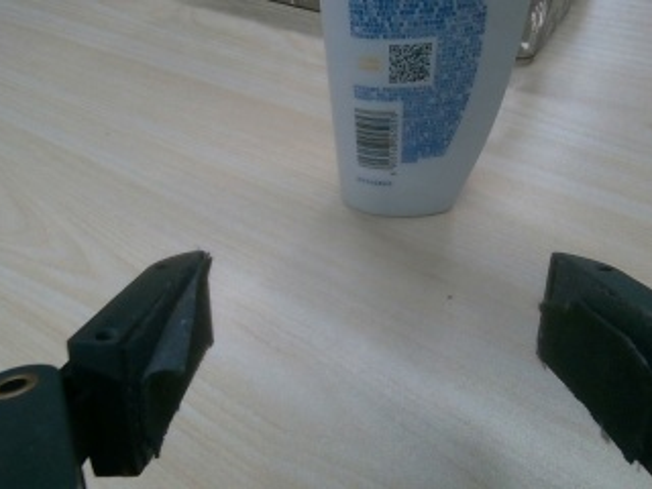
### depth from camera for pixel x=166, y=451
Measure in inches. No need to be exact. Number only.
5

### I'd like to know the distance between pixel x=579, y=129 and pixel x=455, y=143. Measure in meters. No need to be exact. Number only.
0.10

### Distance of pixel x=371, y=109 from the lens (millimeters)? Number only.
144

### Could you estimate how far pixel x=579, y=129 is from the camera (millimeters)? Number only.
209

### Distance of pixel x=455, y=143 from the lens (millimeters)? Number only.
155

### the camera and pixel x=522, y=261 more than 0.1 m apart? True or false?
True

